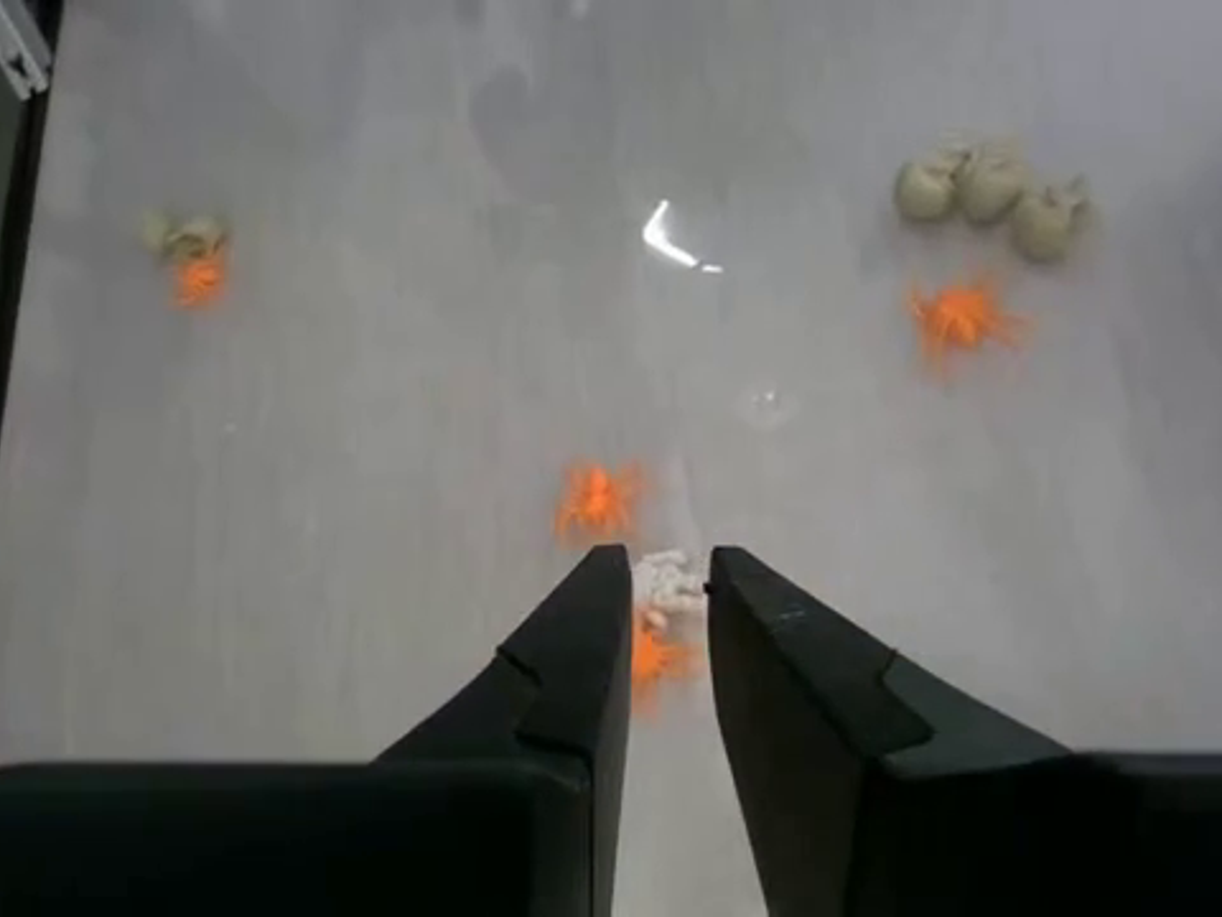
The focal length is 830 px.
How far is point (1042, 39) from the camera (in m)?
0.244
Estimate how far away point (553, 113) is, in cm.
30.3
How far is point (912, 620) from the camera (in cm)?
20.4
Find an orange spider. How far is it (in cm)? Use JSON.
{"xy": [958, 317], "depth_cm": 22.4}
